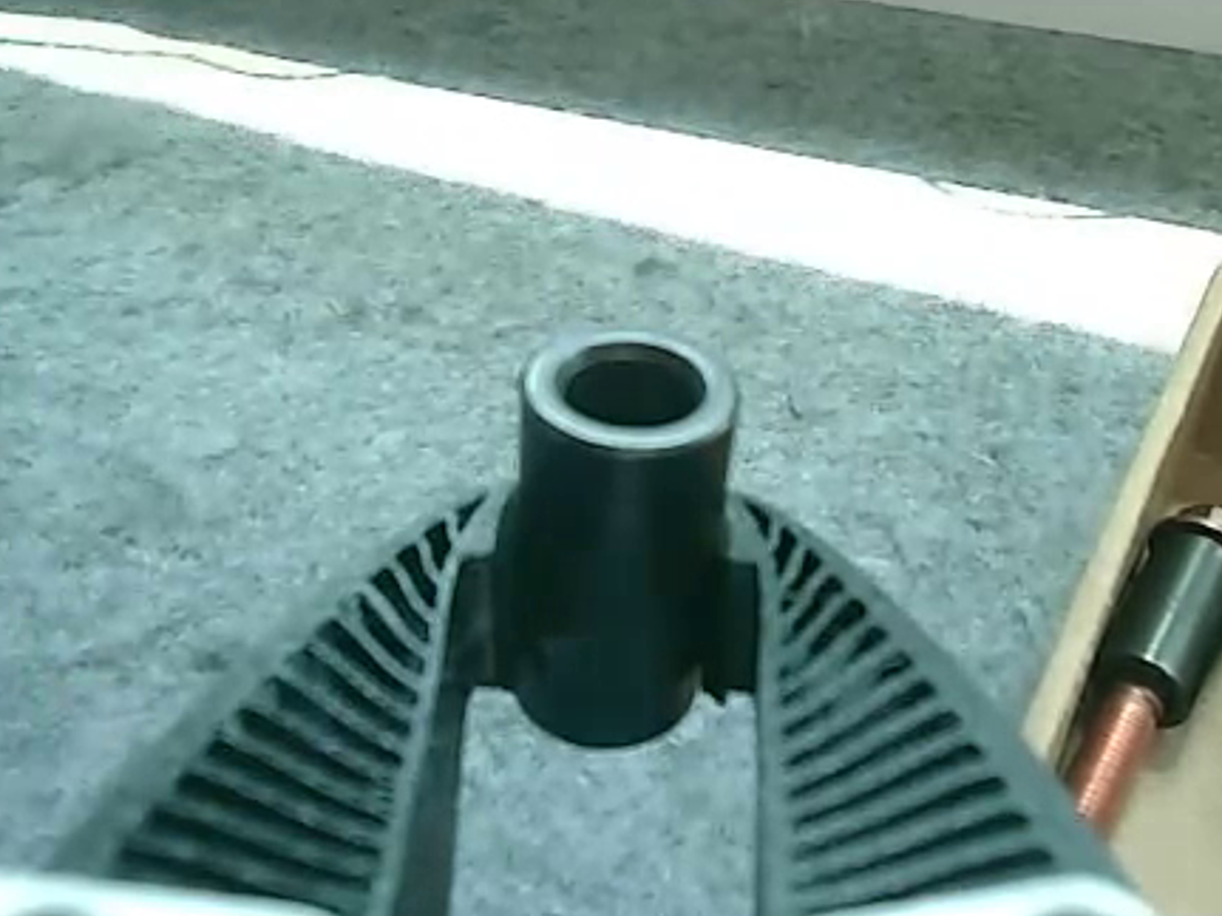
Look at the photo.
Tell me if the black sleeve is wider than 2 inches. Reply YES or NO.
NO
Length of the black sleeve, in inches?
1.6 inches
